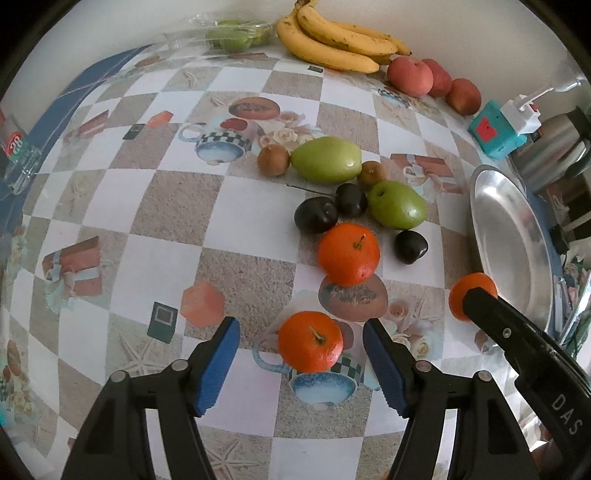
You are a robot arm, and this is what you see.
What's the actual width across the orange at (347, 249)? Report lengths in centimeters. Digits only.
3.8

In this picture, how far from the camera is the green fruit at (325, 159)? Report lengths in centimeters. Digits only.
14.8

